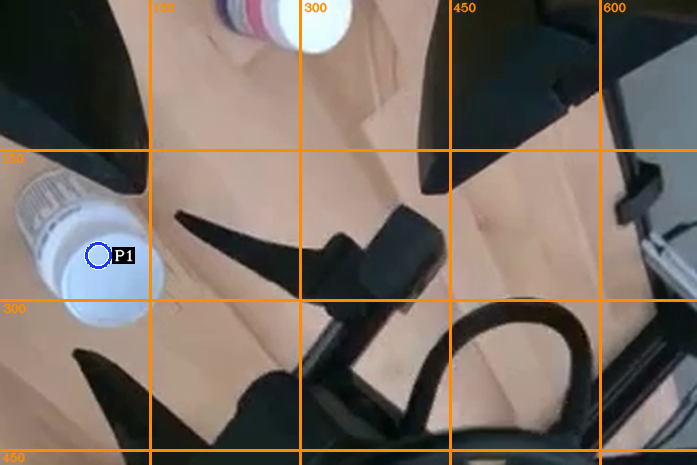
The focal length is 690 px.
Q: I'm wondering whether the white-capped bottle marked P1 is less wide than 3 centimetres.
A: No.
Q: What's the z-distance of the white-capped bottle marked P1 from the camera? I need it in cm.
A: 28.2
